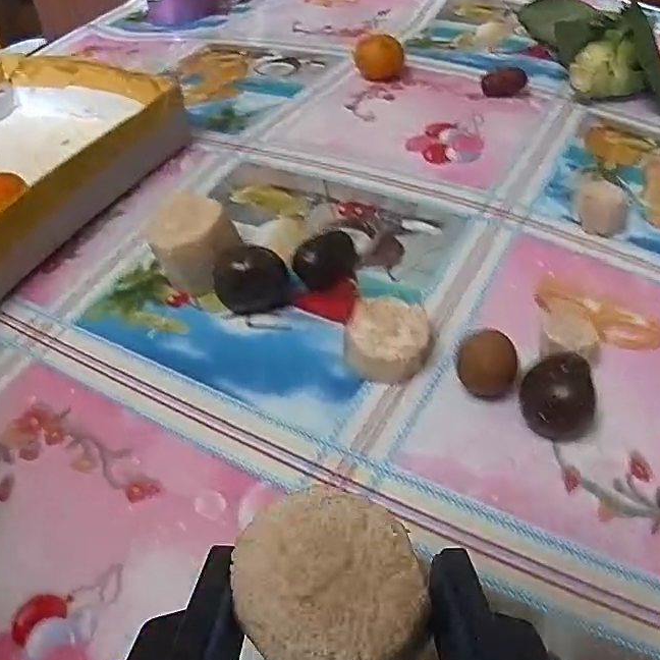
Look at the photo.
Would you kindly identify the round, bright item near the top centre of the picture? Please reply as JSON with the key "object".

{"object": "orange fruit"}

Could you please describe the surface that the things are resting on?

They are resting on a table covered with a colourful, patterned tablecloth.

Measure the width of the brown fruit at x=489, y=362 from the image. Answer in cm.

Around 2.1 centimeters

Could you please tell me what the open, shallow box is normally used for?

Holding or storing items

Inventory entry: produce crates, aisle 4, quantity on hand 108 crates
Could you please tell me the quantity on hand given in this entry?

108 crates

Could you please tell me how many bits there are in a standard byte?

Eight bits

